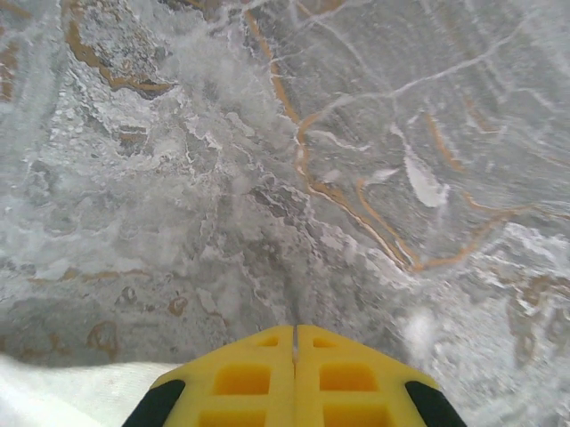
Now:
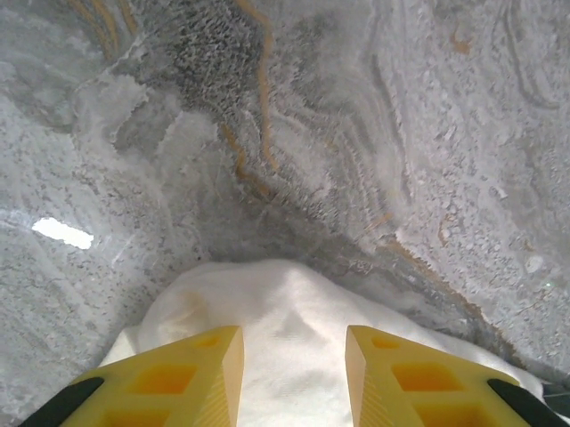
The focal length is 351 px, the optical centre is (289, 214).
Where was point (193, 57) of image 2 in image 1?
out of view
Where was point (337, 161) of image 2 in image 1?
out of view
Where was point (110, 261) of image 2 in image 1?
out of view
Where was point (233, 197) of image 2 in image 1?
out of view
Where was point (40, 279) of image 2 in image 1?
out of view
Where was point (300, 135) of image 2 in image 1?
out of view
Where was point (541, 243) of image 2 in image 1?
out of view
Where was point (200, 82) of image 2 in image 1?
out of view
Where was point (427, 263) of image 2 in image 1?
out of view
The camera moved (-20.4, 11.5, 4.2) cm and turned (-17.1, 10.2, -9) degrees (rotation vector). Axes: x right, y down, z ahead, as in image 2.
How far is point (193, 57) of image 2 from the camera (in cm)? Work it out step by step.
In image 1: out of view, so can't triangulate
Depth by eye ~ 10.1 cm
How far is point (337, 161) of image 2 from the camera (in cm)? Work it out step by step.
In image 1: out of view, so can't triangulate
Depth by eye ~ 12.6 cm
